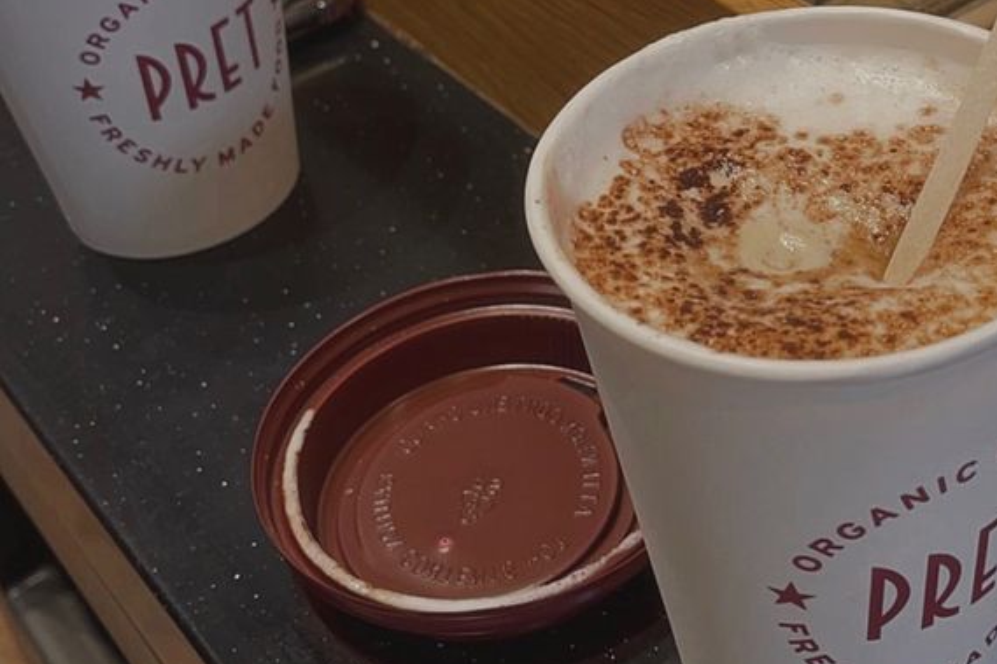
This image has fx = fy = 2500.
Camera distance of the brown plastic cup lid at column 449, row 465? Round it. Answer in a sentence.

The distance between the lens and the brown plastic cup lid at column 449, row 465 is 50 centimetres.

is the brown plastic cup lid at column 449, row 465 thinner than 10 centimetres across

yep

